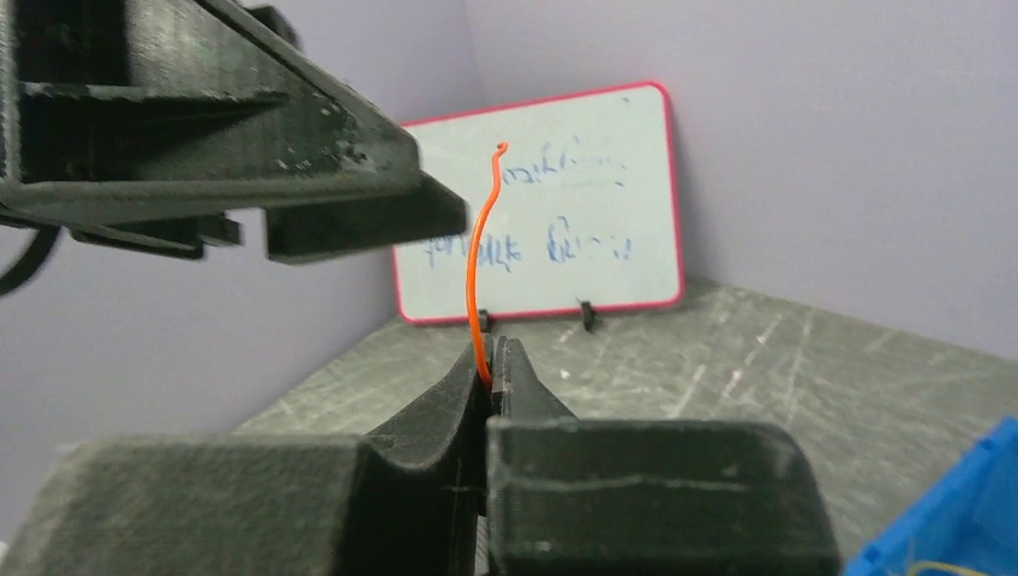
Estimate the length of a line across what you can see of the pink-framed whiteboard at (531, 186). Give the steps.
Real size ≈ 30.1 cm
Opposite edges: (526, 102), (541, 315)
Size in the image = √((541 - 526)² + (315 - 102)²) = 214 px
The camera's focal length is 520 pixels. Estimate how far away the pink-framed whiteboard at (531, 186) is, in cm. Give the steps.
Distance from the camera = focal length · real size / size in the image = 520 · 30.1 / 214 = 73.1 cm
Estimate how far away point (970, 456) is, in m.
0.370
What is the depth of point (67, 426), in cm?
59.1
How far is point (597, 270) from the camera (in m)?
0.725
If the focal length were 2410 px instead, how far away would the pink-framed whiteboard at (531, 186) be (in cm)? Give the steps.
Distance from the camera = focal length · real size / size in the image = 2410 · 30.1 / 214 = 339.0 cm
